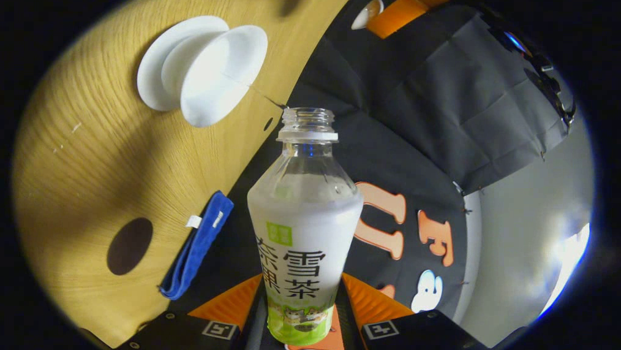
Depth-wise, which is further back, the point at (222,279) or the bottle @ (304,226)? the point at (222,279)
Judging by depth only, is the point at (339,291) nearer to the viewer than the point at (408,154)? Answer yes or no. yes
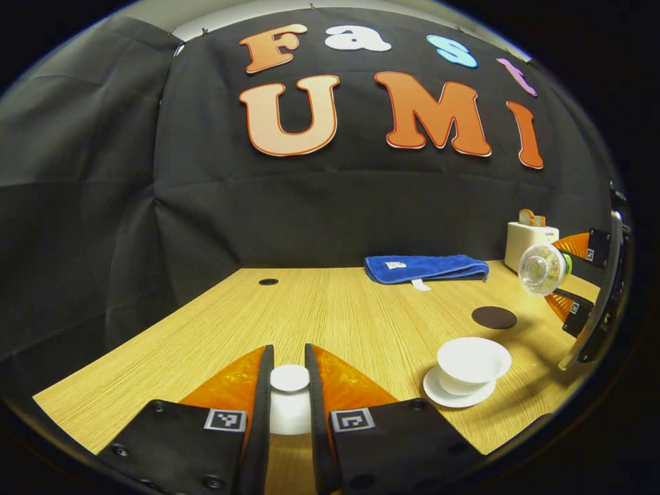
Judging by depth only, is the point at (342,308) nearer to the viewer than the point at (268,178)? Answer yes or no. yes
